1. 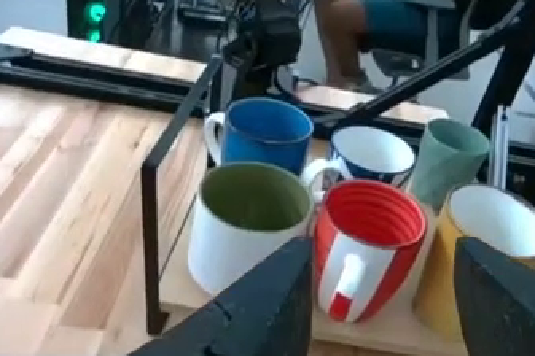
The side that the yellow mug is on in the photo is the right.
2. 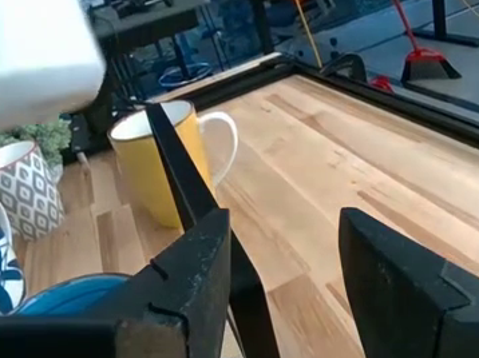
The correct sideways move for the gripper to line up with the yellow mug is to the left.
